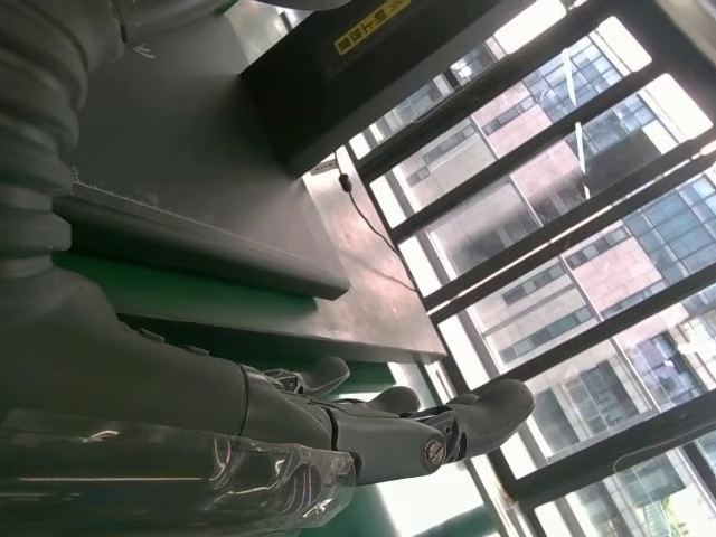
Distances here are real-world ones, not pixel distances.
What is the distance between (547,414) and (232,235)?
263.4 cm

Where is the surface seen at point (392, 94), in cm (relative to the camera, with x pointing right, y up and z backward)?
(3.5, 17.5, -48.6)

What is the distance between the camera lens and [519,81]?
120.03 inches

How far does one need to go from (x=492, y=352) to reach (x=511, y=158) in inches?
47.73

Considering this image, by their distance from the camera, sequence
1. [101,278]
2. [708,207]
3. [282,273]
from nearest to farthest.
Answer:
[101,278], [282,273], [708,207]

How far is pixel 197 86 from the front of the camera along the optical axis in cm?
44.9

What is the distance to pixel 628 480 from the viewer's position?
90.95 inches

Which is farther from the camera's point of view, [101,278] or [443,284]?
[443,284]

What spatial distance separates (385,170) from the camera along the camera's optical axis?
11.462ft

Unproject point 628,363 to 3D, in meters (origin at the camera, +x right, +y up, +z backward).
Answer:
(1.421, -0.497, -2.403)

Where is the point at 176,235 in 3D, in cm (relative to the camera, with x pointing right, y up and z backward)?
(-11.2, 2.0, -31.0)

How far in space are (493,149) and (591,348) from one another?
138.3cm

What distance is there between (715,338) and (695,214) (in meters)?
0.643

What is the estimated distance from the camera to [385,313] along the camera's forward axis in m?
0.632

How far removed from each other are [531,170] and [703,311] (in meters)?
1.226

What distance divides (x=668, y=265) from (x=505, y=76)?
5.177ft

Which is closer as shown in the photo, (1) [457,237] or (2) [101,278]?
(2) [101,278]

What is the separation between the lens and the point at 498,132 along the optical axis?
3070 millimetres

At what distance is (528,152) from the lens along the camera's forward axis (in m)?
2.903

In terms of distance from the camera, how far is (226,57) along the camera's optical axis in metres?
0.555

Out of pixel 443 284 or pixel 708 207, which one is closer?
pixel 708 207

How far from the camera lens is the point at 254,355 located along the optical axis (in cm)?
41.8

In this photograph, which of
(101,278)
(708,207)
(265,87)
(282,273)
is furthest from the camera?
(708,207)
